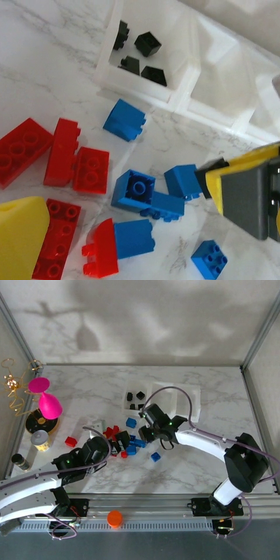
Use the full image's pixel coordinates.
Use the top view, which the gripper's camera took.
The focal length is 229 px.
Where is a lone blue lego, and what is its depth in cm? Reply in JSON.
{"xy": [210, 257], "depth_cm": 26.5}
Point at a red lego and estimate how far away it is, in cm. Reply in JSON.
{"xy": [12, 153], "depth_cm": 20.6}
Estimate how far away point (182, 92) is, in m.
0.320
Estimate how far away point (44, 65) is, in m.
0.284
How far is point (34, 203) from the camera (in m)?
0.085
